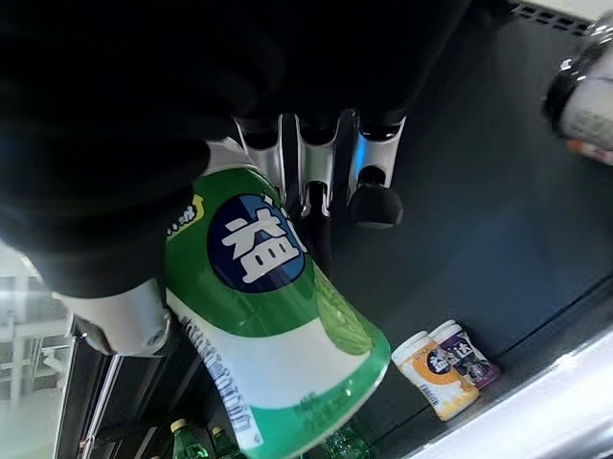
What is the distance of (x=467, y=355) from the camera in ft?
1.222

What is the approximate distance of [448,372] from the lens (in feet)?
1.166

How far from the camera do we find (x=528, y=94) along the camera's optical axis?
362 millimetres

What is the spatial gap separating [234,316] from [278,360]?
0.056ft

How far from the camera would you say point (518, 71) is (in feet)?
1.204

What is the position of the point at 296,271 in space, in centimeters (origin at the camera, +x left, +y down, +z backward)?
(-0.2, 0.8, -9.2)

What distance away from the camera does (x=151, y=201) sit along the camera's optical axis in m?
0.057

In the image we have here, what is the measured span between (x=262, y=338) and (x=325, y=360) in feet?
0.059

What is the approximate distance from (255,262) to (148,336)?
0.035 m

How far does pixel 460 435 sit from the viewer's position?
227 mm

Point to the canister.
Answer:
(279, 335)

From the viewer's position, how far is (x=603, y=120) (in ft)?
0.705

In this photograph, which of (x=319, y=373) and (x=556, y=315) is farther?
(x=556, y=315)

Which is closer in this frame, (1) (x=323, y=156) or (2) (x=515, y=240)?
(1) (x=323, y=156)

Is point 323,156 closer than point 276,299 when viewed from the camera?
No

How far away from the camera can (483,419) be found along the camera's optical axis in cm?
22.1

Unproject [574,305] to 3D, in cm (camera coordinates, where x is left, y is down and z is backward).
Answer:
(-33.9, 7.2, -35.7)

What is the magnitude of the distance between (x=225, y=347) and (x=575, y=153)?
44.2 centimetres
